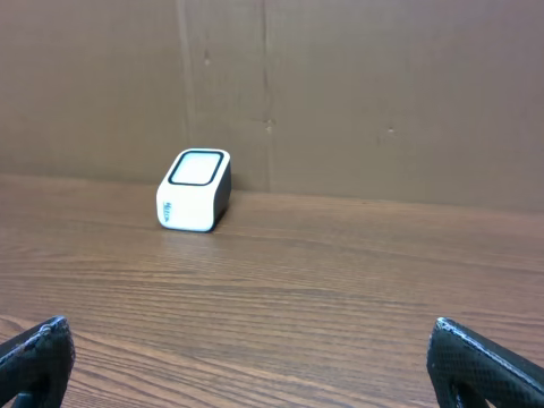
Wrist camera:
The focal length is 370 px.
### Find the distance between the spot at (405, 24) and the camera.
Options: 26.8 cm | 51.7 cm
51.7 cm

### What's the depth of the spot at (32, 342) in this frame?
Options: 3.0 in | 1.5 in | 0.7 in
3.0 in

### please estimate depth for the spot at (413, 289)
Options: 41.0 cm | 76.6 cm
41.0 cm

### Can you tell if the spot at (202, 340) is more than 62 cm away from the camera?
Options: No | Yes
No

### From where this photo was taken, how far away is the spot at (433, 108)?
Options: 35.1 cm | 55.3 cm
55.3 cm

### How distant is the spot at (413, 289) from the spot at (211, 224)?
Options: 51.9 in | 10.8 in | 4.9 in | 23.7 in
10.8 in

